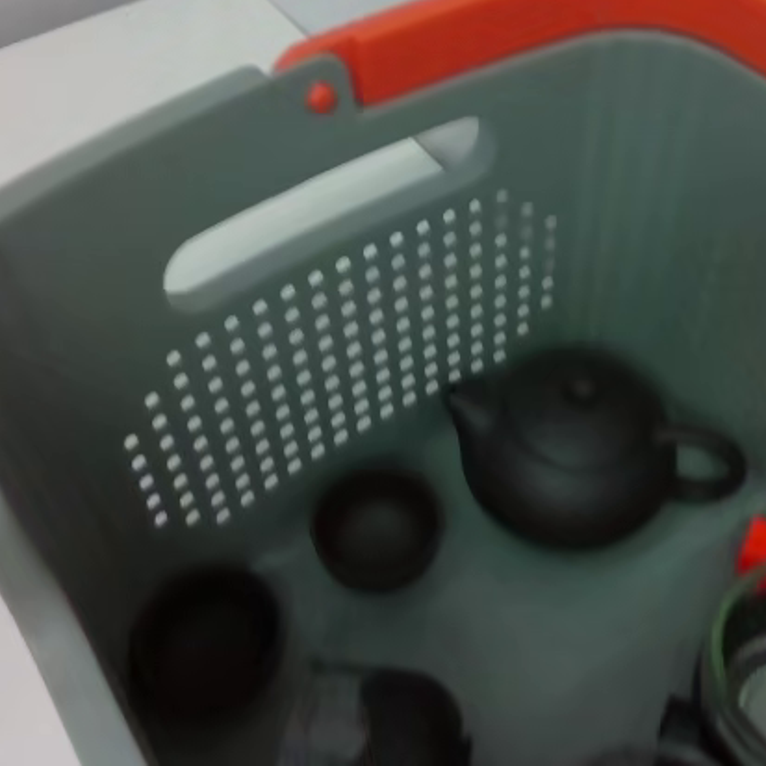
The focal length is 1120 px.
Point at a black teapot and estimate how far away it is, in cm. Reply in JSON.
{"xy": [572, 460], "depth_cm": 38.1}
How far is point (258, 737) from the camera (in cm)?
36.6
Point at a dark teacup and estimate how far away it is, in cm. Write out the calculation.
Location: (373, 527)
Endpoints: (312, 531), (438, 531)
Size in pixels = 438 − 312 = 126 px
Actual size ≈ 4.4 cm
Distance = focal length × actual size ÷ size in pixels = 1120 × 4.4 ÷ 126 = 39.1 cm
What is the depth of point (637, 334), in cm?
43.2
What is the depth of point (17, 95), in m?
0.58
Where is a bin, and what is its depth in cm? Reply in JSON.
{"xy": [353, 321], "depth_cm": 36.7}
